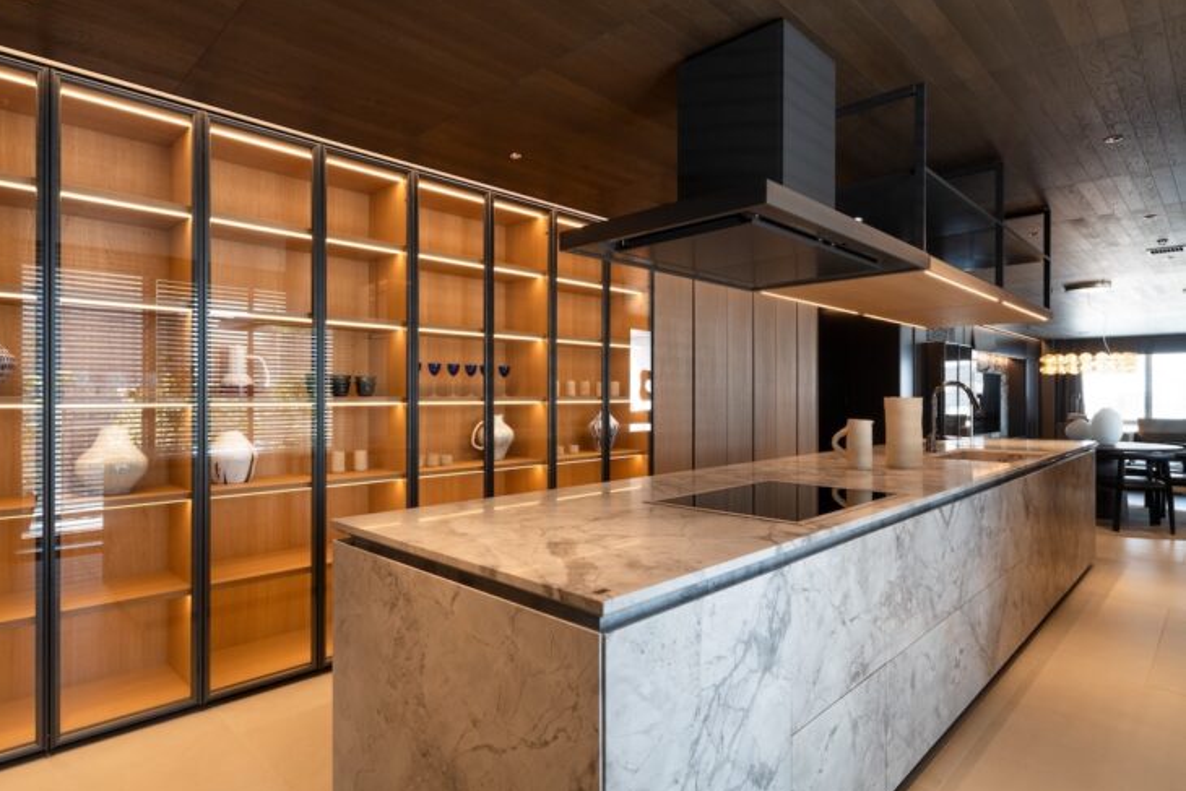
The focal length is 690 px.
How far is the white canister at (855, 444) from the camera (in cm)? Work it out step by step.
Endpoints: (860, 418), (860, 470)
True size: about 24.3 cm
Size in the image = 470 - 418 = 52 px
Depth = focal length * true size / size in the image = 690 * 24.3 / 52 = 322.4 cm
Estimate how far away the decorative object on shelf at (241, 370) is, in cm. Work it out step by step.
Endpoints: (220, 375), (270, 375)
True size: about 21.8 cm
Size in the image = 270 - 220 = 50 px
Depth = focal length * true size / size in the image = 690 * 21.8 / 50 = 300.8 cm
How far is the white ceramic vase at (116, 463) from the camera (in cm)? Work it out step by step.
Endpoints: (127, 428), (83, 486)
True size: about 27.9 cm
Size in the image = sqrt((127 - 83)^2 + (486 - 428)^2) = 73 px
Depth = focal length * true size / size in the image = 690 * 27.9 / 73 = 263.7 cm
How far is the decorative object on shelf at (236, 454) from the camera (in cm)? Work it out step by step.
Endpoints: (233, 430), (233, 484)
True size: about 23.5 cm
Size in the image = 484 - 430 = 54 px
Depth = focal length * true size / size in the image = 690 * 23.5 / 54 = 300.3 cm
